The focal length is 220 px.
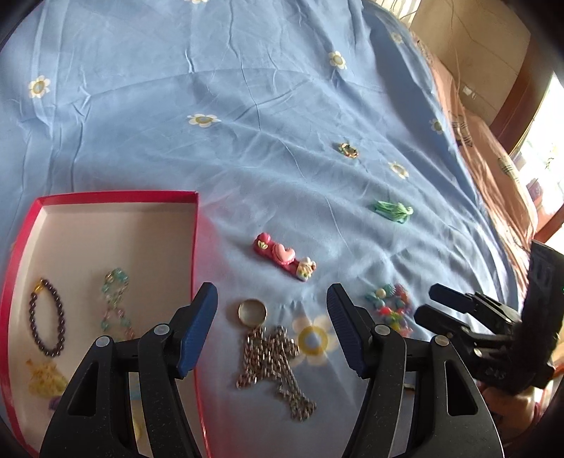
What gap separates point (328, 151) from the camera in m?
0.301

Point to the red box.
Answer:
[196, 247]

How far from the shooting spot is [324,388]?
0.135 m

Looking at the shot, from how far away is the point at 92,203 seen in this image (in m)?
0.165

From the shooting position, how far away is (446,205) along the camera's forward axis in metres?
0.306

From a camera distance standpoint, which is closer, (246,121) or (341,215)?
(341,215)

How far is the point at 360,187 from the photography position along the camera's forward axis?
26.0cm

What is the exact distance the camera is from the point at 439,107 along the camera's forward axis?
0.409 metres

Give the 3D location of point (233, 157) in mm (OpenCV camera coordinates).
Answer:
(-45, -88, 245)

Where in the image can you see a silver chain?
[271,366]

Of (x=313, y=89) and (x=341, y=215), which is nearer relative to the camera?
(x=341, y=215)

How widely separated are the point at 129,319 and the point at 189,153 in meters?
0.188

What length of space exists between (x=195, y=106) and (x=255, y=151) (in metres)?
0.142

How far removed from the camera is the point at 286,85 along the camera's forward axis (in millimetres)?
336

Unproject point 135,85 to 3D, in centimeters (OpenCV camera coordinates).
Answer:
(-22.4, -23.9, 24.3)

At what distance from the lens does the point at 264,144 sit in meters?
0.263

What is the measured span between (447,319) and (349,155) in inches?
10.43

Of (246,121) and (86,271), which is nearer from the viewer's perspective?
(86,271)

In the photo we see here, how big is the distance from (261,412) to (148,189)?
222 mm
